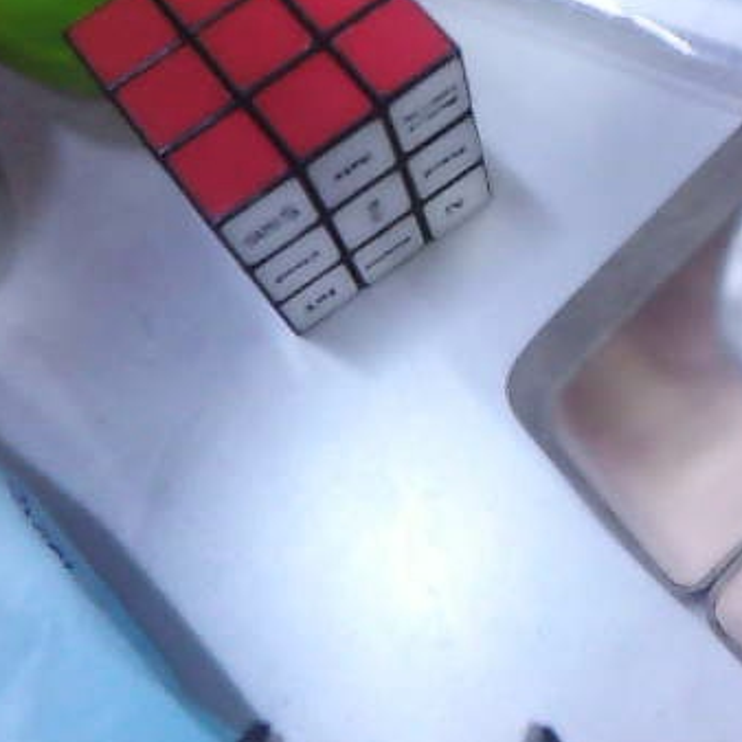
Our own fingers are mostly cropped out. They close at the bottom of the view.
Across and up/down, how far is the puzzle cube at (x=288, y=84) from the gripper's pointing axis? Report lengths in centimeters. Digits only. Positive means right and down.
[-3.2, -3.0]
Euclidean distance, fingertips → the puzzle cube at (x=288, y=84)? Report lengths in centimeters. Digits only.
13.0
